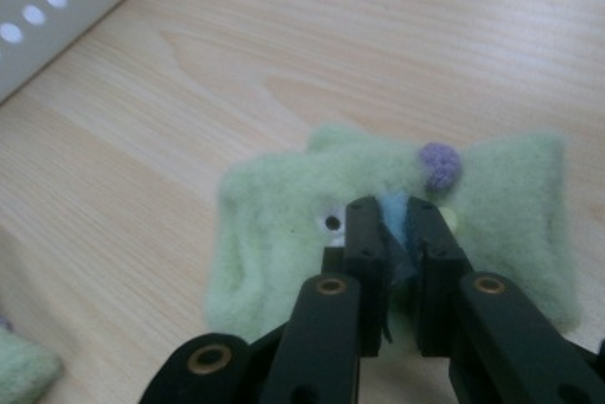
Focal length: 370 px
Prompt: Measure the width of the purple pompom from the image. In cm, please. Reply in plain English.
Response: About 1.2 cm across.

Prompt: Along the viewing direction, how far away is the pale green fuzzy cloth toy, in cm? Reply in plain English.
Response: It's about 11.7 cm away.

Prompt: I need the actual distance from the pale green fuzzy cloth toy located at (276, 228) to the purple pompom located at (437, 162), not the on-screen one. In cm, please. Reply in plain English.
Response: Around 5.4 cm.

